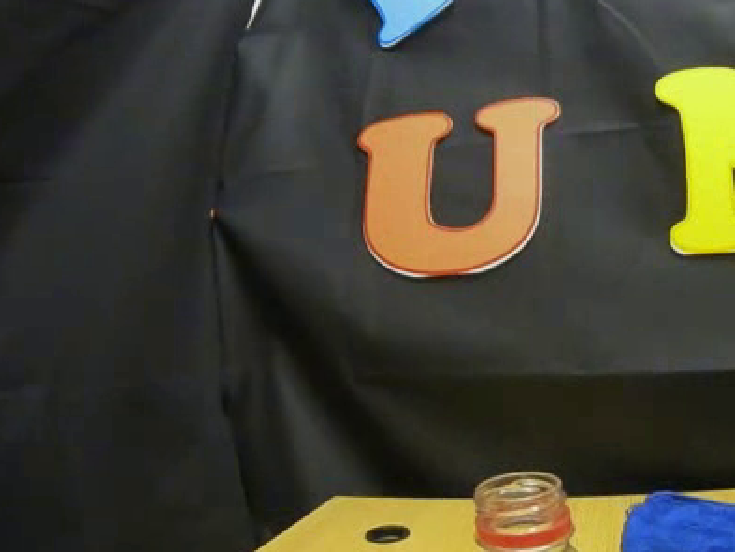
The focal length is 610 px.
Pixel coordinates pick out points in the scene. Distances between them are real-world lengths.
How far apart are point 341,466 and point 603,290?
449mm

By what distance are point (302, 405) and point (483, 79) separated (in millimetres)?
578

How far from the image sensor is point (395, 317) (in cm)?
76.4

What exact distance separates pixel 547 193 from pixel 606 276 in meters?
0.145

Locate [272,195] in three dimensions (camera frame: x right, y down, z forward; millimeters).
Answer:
(-150, -139, 892)

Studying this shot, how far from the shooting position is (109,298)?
78.1 cm

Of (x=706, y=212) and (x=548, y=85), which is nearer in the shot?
(x=706, y=212)

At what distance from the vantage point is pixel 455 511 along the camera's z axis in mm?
638

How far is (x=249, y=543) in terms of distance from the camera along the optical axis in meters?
0.801

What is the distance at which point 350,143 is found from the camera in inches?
34.37

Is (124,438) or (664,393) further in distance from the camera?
(124,438)

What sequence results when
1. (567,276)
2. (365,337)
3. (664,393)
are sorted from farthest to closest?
1. (365,337)
2. (567,276)
3. (664,393)

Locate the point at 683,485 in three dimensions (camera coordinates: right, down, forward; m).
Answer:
(0.364, 0.280, 0.582)

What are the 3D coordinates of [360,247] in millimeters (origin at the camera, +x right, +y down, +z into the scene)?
(-12, -43, 813)

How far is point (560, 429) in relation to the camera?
25.80 inches

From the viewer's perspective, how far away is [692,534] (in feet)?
1.330

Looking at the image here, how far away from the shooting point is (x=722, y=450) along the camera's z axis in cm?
56.2

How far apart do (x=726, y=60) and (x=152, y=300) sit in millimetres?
852

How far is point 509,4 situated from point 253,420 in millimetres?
784

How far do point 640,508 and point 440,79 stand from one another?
0.707 meters

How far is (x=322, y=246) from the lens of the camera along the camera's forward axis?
835 millimetres

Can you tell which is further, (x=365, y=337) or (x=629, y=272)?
(x=365, y=337)

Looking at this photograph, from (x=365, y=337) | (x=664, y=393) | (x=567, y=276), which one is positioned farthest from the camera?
(x=365, y=337)
